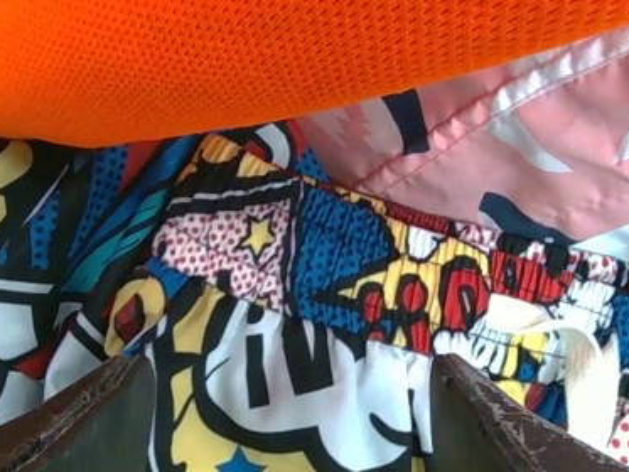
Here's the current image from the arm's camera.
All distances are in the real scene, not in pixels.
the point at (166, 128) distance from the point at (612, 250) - 15.7 cm.
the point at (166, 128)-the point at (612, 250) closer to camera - The point at (166, 128).
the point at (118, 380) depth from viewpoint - 12.4 cm.
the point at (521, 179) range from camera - 22.2 cm.
